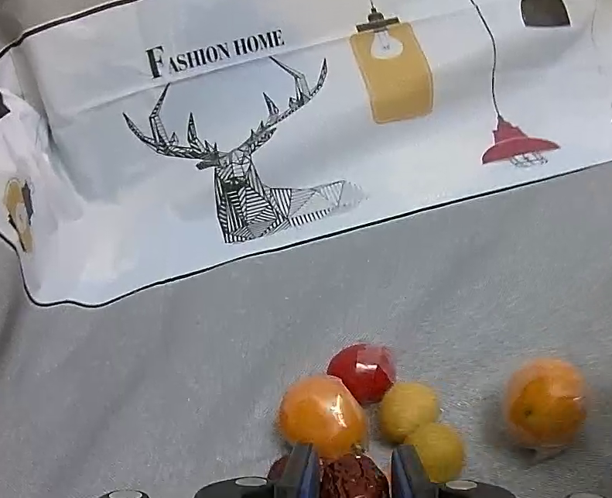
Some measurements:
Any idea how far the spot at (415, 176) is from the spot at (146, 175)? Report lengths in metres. 0.249 m
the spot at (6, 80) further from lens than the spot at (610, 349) Yes
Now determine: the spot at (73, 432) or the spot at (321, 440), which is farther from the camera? The spot at (73, 432)
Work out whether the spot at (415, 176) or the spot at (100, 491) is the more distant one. The spot at (415, 176)
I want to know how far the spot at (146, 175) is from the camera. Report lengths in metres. 0.532 m
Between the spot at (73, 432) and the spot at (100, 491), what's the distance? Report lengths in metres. 0.056 m
